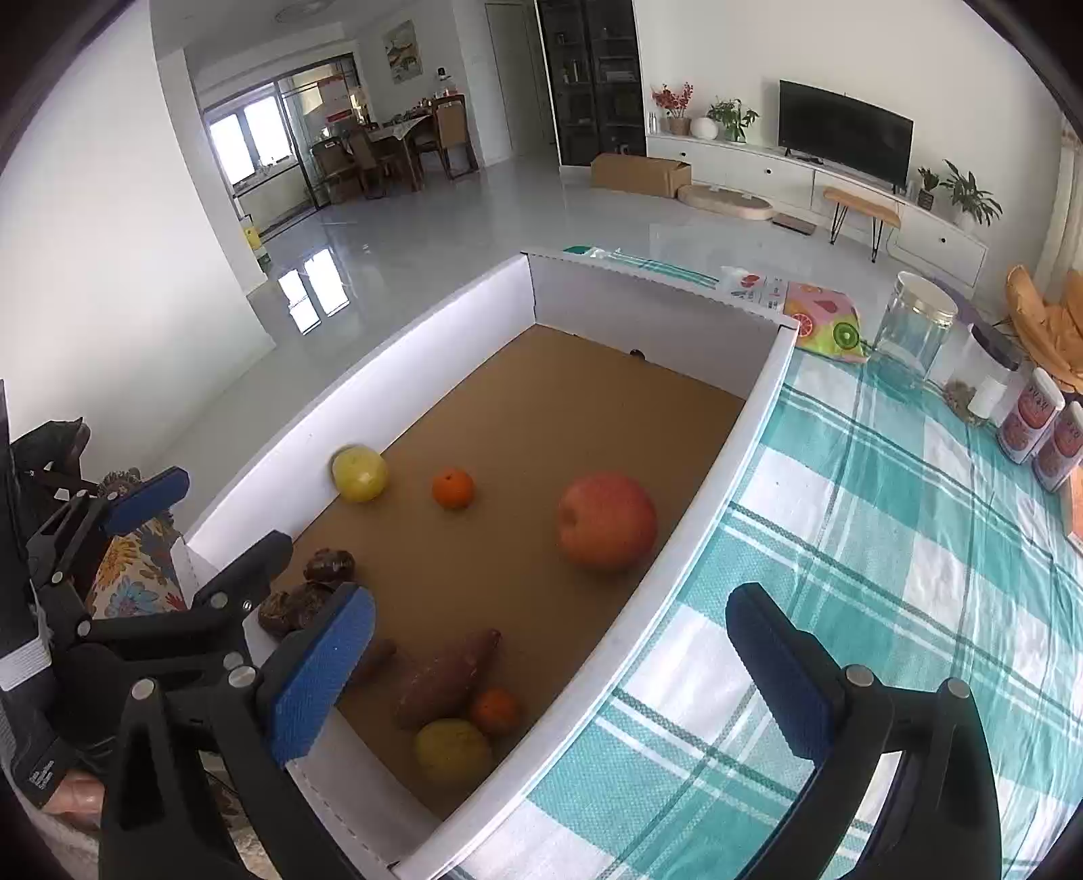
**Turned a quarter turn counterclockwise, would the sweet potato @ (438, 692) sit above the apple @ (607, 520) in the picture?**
No.

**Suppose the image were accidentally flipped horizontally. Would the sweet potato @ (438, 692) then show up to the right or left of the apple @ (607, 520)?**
Right.

